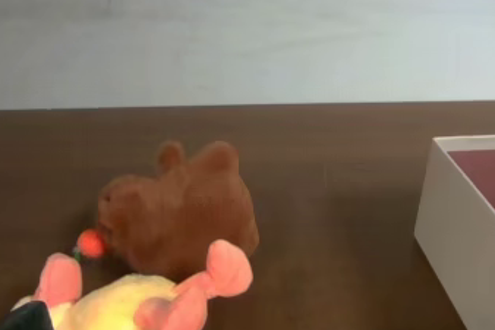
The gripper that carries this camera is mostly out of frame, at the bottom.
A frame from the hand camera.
the brown plush lateral side relative to the gripper	Left
the brown plush forward separation from the gripper tips along the gripper's pointing direction	0.20 m
